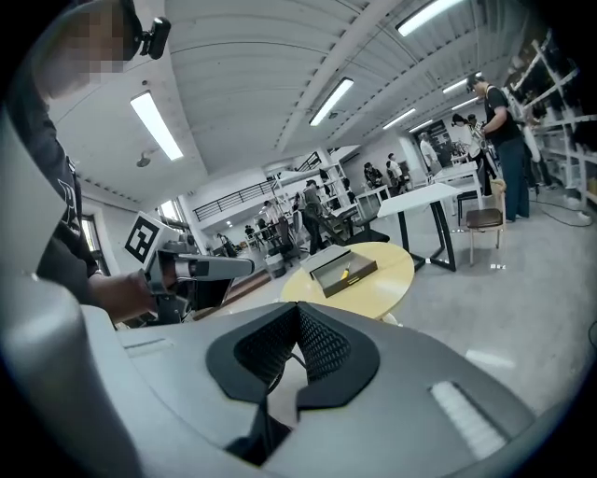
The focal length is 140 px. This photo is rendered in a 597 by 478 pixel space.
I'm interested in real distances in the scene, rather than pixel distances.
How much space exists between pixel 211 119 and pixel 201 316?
3467mm

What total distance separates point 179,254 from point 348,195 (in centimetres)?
440.8

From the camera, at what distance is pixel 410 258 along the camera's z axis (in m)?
0.46

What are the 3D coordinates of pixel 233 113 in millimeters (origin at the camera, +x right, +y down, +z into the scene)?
(-1023, -1886, 1684)

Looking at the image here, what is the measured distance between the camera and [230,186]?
18.319 ft

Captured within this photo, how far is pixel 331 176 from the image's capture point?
411.7cm

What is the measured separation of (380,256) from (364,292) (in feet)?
0.78

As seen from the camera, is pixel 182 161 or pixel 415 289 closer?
pixel 415 289

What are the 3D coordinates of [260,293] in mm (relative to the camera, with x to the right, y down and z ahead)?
(-707, 1080, 2425)

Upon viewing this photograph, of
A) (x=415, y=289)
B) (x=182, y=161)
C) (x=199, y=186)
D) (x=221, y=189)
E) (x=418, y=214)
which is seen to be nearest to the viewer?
(x=415, y=289)

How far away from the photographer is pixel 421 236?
1.78 meters

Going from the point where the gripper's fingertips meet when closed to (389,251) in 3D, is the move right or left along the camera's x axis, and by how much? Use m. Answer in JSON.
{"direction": "right", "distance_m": 0.418}

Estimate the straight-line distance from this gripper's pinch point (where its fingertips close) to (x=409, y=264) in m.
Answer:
0.52

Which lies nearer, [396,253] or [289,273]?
[396,253]

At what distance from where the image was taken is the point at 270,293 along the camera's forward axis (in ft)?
7.50

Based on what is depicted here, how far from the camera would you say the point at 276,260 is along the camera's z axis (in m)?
2.86

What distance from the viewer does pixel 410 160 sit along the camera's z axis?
433.3cm

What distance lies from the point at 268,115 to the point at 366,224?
8.313 feet

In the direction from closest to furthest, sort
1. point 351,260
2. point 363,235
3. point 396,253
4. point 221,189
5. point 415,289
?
1. point 396,253
2. point 351,260
3. point 415,289
4. point 363,235
5. point 221,189

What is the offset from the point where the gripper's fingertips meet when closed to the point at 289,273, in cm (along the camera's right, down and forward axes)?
(-18.9, 71.9, 266.1)

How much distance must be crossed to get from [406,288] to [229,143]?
3292 mm

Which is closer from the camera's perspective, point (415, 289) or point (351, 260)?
point (351, 260)

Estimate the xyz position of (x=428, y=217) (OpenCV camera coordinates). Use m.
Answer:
(2.498, -0.337, 2.166)

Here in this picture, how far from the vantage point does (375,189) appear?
10.873ft

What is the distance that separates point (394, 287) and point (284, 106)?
9.888ft

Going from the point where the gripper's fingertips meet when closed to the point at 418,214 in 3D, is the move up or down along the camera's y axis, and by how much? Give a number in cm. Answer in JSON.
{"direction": "up", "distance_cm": 48.9}

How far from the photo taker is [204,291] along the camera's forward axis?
195 mm
